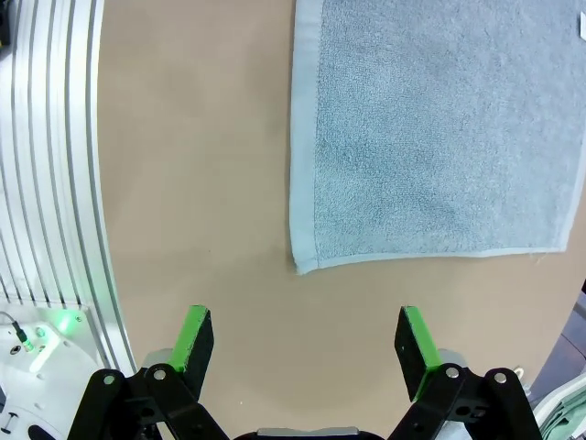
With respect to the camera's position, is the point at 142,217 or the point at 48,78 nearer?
the point at 142,217

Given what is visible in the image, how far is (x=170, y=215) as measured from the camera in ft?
0.768

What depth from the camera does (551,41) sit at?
21.7cm

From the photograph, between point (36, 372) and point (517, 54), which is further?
point (36, 372)

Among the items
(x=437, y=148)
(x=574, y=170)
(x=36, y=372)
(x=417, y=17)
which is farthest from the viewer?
(x=36, y=372)

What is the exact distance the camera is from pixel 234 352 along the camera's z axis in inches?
11.41

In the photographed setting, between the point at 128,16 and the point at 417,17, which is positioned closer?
the point at 128,16

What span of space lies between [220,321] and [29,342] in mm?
347

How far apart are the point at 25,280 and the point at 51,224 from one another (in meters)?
0.119

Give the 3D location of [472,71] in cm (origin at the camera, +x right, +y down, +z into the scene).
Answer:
(14.6, -12.9, 22.3)

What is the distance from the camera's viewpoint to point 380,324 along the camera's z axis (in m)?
0.302

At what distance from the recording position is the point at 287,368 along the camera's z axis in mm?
306

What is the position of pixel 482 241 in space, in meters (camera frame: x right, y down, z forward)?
(0.181, 0.013, 0.285)

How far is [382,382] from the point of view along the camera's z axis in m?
0.337

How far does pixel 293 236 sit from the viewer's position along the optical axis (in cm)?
25.4

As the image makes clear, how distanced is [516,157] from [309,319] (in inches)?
9.68

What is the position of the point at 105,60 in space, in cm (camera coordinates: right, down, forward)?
(-13.2, -11.7, 18.4)

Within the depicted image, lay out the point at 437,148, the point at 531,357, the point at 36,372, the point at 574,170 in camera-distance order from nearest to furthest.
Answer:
the point at 437,148 < the point at 574,170 < the point at 36,372 < the point at 531,357

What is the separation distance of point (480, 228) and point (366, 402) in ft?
0.767

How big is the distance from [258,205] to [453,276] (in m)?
0.199

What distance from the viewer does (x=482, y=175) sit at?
25.8cm

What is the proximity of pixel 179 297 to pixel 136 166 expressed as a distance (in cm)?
11.2

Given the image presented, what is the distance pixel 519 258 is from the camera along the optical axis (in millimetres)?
305
